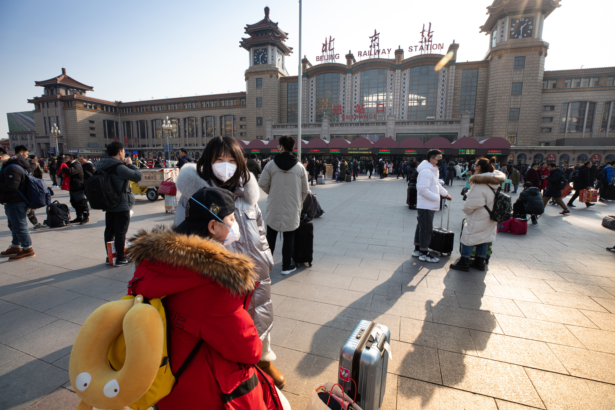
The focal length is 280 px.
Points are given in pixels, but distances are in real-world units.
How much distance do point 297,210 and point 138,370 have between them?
10.8 feet

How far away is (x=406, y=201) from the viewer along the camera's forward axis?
11.4 meters

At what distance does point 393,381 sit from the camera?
2307 millimetres

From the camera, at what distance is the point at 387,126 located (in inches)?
1412

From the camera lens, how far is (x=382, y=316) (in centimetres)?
321

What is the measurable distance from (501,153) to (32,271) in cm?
2768

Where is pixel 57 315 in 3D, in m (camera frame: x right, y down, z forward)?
(-2.80, 1.23, 3.15)

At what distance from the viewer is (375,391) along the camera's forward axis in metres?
1.84

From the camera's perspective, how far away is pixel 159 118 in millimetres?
57031

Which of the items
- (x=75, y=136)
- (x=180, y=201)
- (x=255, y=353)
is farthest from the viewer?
(x=75, y=136)

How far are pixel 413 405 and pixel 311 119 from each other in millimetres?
44644

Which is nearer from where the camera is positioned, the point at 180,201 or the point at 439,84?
the point at 180,201

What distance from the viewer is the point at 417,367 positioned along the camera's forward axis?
245 cm

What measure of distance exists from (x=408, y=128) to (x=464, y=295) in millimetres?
35403

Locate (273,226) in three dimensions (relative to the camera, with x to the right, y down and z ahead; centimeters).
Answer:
(-51, 33, 421)

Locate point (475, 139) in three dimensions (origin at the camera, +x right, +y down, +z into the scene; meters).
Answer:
(13.80, -5.33, 23.06)

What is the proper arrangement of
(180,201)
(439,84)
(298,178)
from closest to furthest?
(180,201)
(298,178)
(439,84)

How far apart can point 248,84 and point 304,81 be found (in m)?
9.85

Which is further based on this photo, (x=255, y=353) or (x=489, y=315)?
(x=489, y=315)

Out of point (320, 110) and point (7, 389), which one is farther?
point (320, 110)

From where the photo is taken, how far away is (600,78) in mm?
36188

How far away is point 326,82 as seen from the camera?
141ft

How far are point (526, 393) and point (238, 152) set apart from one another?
2.91m
